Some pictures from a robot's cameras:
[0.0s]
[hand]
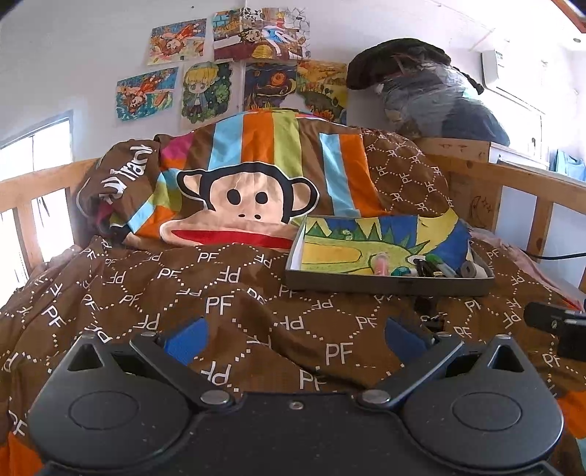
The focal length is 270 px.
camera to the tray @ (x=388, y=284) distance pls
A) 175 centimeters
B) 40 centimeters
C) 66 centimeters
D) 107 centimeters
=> B
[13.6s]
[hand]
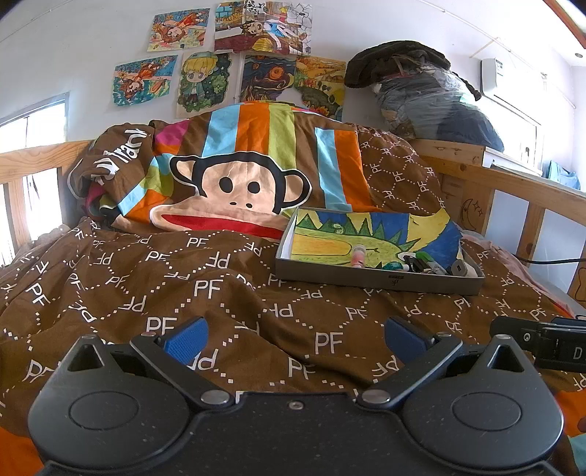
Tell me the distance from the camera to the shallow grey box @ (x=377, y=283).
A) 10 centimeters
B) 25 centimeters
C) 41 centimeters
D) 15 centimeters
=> C
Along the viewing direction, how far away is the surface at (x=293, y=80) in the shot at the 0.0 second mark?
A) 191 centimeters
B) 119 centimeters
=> B
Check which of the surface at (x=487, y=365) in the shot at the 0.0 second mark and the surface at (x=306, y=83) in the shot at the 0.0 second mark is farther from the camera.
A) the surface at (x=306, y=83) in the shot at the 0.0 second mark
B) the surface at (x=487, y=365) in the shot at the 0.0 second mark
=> A
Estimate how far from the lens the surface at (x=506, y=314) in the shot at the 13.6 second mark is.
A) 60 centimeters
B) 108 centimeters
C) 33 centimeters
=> C
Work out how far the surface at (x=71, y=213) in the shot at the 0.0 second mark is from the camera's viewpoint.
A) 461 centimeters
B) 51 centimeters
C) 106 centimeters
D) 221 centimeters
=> B
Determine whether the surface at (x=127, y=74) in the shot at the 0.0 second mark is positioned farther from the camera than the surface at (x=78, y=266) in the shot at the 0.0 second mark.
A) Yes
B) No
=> A
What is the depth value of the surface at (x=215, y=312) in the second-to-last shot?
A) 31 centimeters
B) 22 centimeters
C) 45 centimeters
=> A
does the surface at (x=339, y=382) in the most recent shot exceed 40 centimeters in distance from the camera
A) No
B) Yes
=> A
